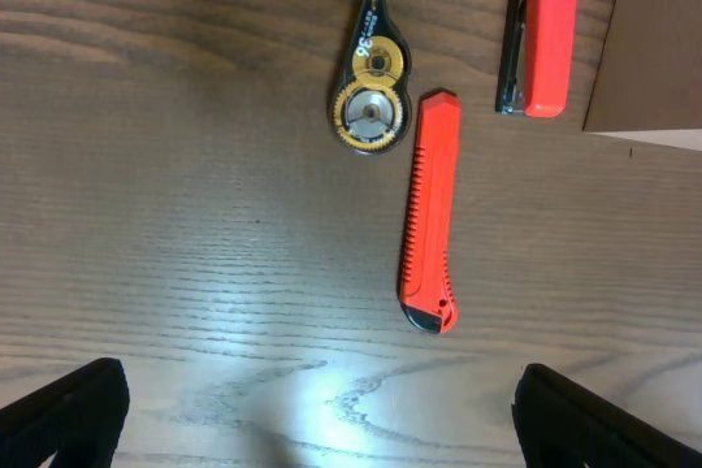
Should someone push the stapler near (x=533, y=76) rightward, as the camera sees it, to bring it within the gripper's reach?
no
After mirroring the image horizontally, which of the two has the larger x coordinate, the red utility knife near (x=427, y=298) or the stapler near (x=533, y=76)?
the red utility knife
